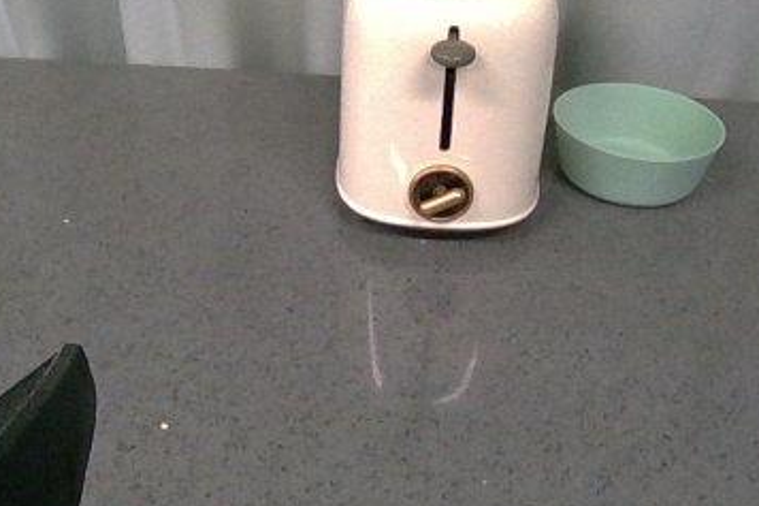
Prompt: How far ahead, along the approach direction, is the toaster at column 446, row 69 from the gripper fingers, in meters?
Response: 0.376

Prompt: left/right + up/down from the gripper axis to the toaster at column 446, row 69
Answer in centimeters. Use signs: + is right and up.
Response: [+4.7, -10.6]

